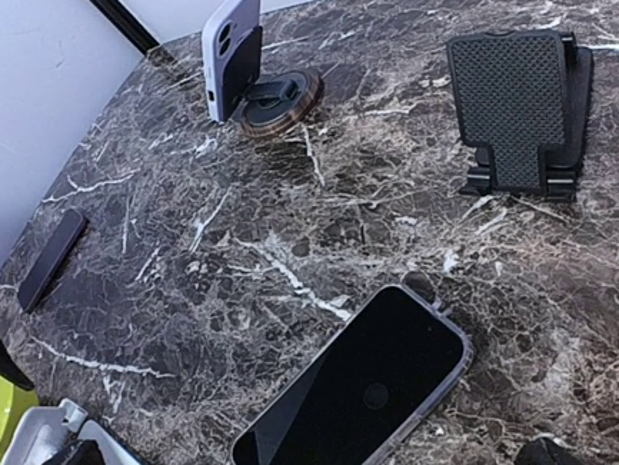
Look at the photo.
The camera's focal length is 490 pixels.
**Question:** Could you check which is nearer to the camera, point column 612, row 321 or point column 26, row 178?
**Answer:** point column 612, row 321

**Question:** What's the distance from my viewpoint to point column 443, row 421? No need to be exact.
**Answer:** 233 mm

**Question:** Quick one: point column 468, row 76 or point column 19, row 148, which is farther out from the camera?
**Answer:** point column 19, row 148

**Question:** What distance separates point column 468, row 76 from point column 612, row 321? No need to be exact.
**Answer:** 154 mm

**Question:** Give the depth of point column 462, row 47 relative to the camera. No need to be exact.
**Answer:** 253 mm

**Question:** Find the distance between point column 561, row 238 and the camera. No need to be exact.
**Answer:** 250 mm

